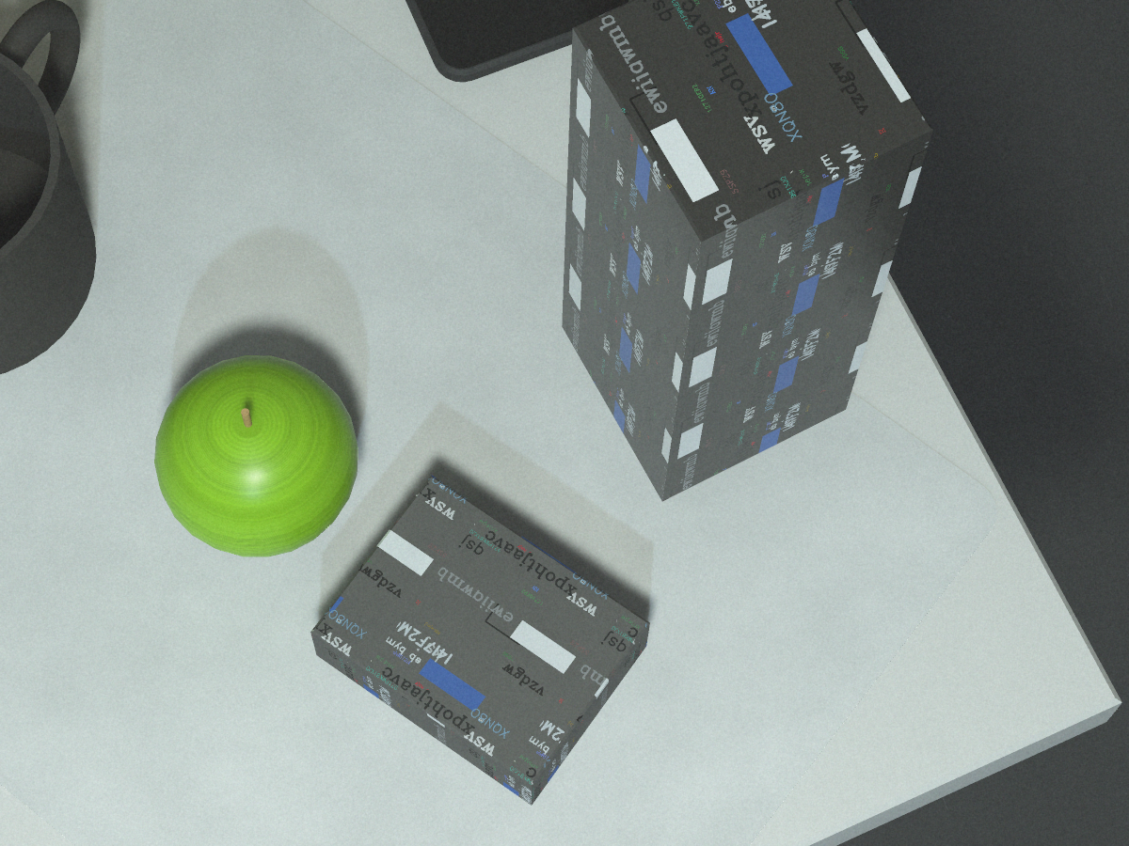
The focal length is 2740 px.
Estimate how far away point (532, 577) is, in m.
0.866
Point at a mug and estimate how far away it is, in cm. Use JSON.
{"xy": [61, 218], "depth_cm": 87.3}
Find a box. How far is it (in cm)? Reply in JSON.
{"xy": [481, 638], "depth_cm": 85.8}
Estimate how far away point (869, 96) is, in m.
0.724
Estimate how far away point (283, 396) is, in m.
0.855
